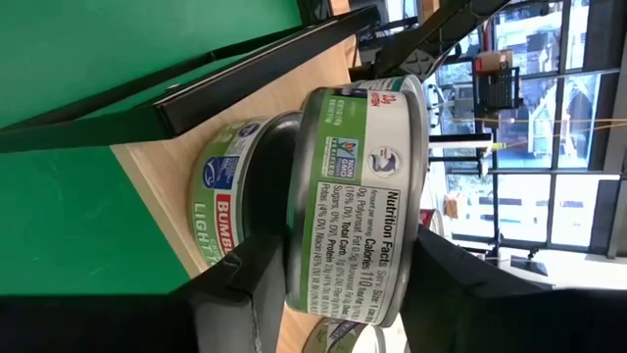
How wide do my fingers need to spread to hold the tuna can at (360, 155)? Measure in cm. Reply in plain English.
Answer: The real-world width of the tuna can at (360, 155) is close to 3.5 centimetres.
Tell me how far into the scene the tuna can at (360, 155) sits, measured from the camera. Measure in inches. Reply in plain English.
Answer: From where the picture was taken, the tuna can at (360, 155) is about 3.4 inches away.
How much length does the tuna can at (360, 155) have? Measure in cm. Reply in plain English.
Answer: The actual length of the tuna can at (360, 155) is close to 7.1 centimetres.
